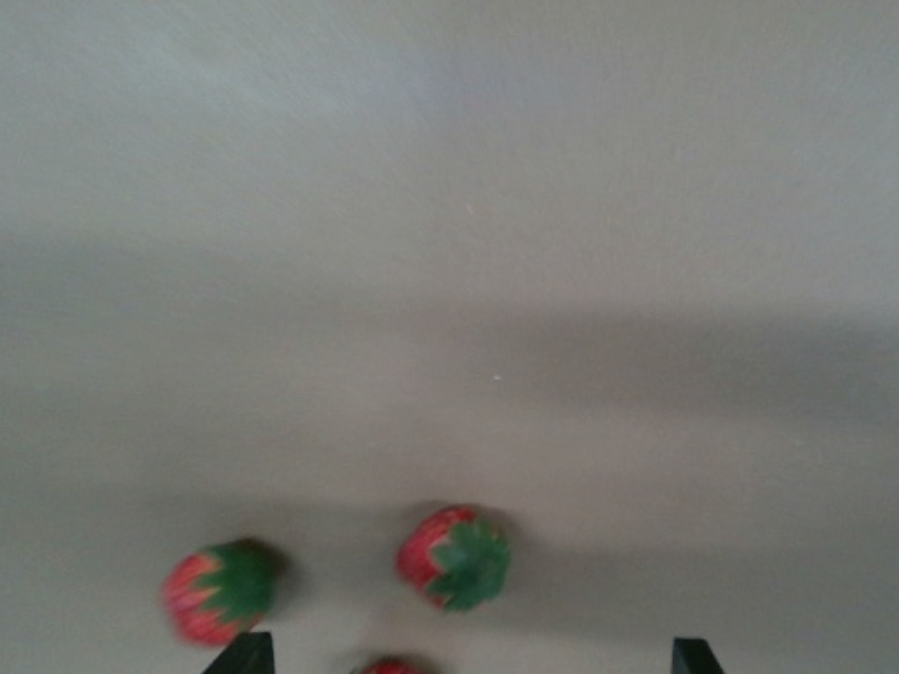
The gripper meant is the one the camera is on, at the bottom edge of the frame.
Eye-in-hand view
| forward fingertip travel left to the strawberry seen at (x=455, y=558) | 4 cm |
